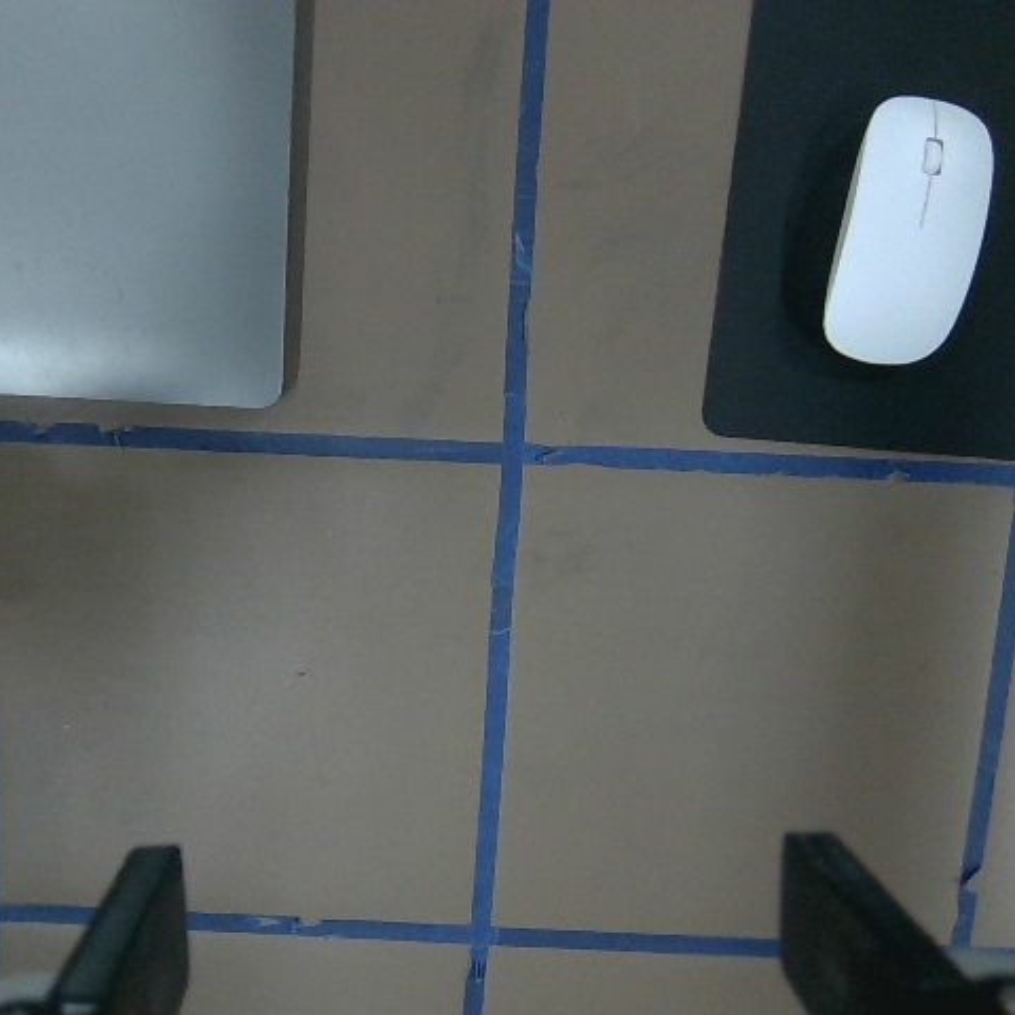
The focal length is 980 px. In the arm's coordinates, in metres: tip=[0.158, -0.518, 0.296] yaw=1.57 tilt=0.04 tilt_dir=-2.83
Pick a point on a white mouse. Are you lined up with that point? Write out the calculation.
White mouse: at (914, 220)
Going straight down, the gripper lands at: (439, 580)
Offset right in the image ≈ 0.202 m
Offset up in the image ≈ 0.153 m
Image right, in the arm's axes = (cos(yaw), sin(yaw)) = (cos(1.57), sin(1.57)) = (0.001, 1.000)
Image up, in the arm's axes = (-sin(yaw), cos(yaw)) = (-1.000, 0.001)
Move = offset right × image right + offset up × image up = 0.202 × (0.001, 1.000) + 0.153 × (-1.000, 0.001) = (-0.153, 0.202) m
New position = tip + move = (0.158, -0.518) + (-0.153, 0.202) = (0.005, -0.316) m
Length of the move = √((-0.153)² + 0.202²) = 0.253 m
Lined up (within 0.02 m)? 0.253 ≥ 0.02, so no
